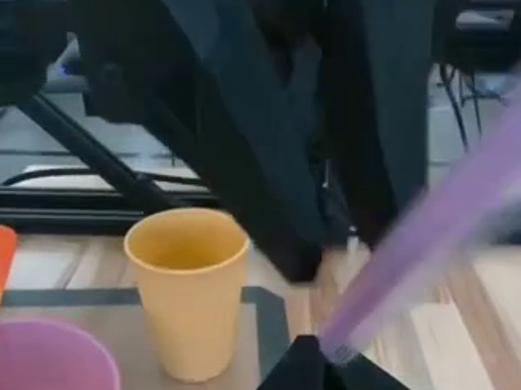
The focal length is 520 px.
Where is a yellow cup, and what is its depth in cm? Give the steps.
Location: (187, 242)
Opposite edges: (174, 209), (226, 367)
Apparent span = sqrt((226 - 174)^2 + (367 - 209)^2) = 166 px
Actual span ≈ 11.8 cm
Distance from the camera = focal length * actual span / apparent span = 520 * 11.8 / 166 = 37.0 cm
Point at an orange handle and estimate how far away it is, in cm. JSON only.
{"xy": [0, 236], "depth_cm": 32.4}
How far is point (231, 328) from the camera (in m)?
0.36
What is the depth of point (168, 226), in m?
0.36
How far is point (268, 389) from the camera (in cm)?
7.9
